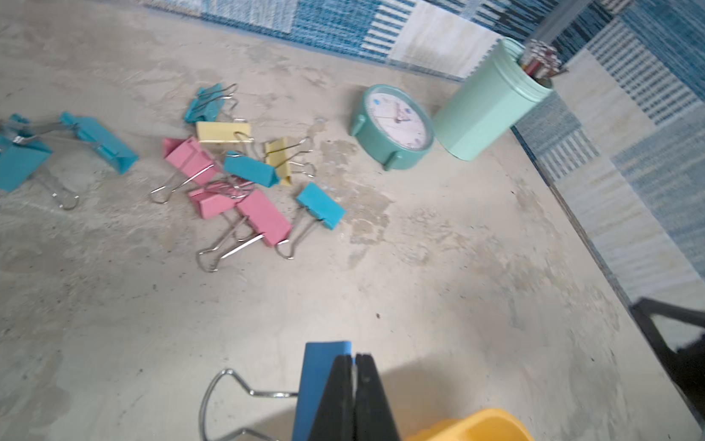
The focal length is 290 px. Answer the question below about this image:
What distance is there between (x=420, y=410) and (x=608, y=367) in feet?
1.156

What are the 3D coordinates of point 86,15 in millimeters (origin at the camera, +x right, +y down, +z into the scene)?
(-280, -203, 295)

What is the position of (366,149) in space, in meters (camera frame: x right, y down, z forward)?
(0.019, -0.093, 0.393)

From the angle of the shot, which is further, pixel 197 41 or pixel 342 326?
pixel 197 41

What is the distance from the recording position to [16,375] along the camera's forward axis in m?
0.172

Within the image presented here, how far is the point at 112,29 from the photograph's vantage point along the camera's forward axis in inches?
11.88

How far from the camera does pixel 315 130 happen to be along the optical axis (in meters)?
0.369

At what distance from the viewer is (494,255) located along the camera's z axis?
421 millimetres

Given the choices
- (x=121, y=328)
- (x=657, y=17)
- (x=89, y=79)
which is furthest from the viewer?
(x=657, y=17)

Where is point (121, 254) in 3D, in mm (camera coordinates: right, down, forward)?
(-174, 24, 219)

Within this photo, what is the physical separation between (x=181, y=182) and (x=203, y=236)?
0.176ft

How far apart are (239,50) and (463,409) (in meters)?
0.472

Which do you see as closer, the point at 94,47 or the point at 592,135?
the point at 94,47

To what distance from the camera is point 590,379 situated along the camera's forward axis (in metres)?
0.397

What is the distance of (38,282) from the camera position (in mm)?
193

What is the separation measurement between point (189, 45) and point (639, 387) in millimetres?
771

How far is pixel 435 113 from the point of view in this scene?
53.6cm

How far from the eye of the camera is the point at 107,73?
27.7 centimetres

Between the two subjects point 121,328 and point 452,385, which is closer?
point 121,328

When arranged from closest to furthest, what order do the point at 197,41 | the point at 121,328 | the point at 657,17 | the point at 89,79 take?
the point at 121,328 → the point at 89,79 → the point at 197,41 → the point at 657,17

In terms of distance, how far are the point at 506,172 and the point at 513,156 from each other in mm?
73

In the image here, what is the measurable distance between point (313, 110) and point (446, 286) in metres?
0.276

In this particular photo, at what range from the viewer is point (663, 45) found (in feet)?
1.578
